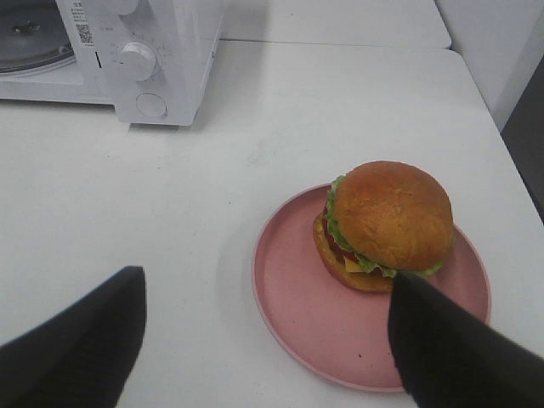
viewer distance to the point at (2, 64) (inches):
21.3
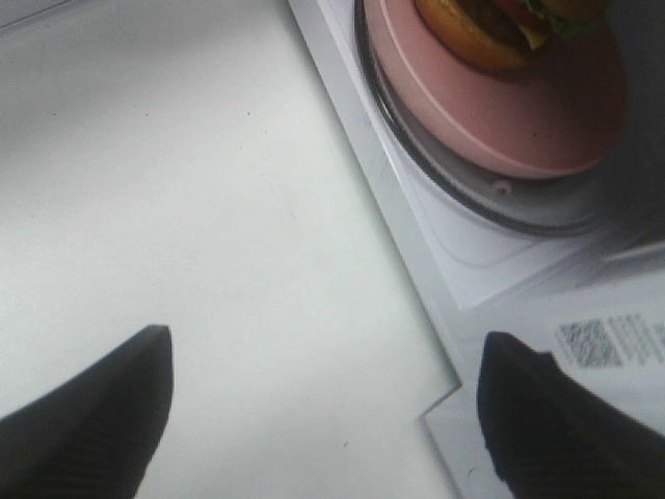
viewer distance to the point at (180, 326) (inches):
10.4
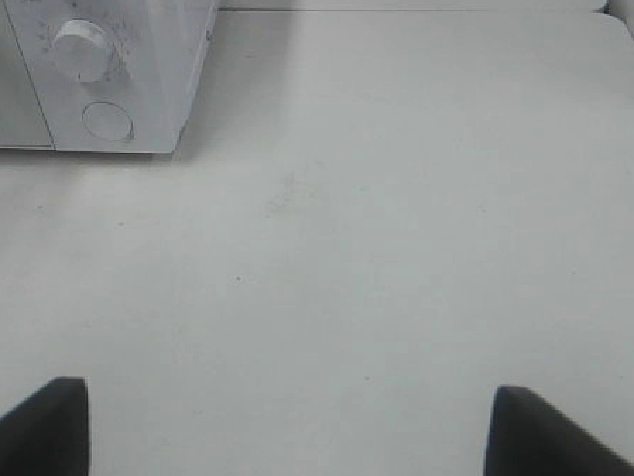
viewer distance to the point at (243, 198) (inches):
20.4
